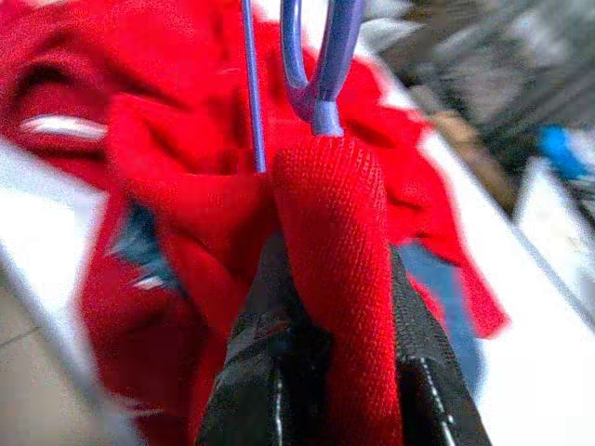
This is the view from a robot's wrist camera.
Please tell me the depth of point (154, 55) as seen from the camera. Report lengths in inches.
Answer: The camera is 8.7 in from point (154, 55).
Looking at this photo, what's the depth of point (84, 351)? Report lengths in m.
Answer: Close to 0.186 m.
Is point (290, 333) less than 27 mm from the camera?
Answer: Nope.
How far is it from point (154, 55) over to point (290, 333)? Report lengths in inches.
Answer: About 8.6 in.
